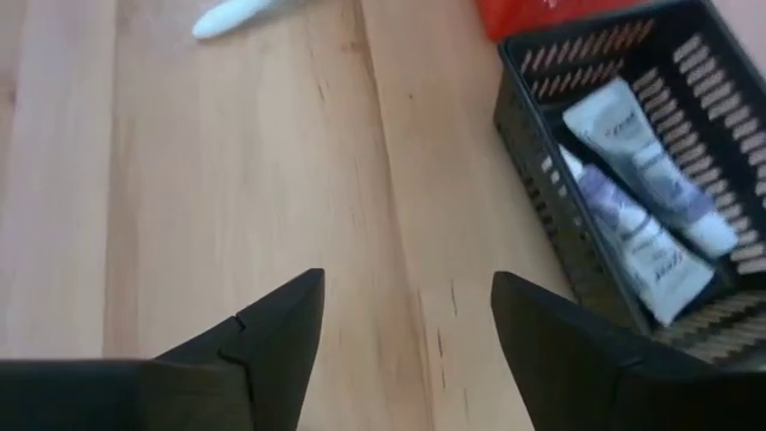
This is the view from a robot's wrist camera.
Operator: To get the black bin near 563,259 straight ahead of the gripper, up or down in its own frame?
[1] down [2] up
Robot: [1]
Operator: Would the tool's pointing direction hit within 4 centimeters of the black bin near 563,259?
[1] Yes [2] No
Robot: [2]
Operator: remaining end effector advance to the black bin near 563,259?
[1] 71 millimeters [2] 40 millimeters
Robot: [1]
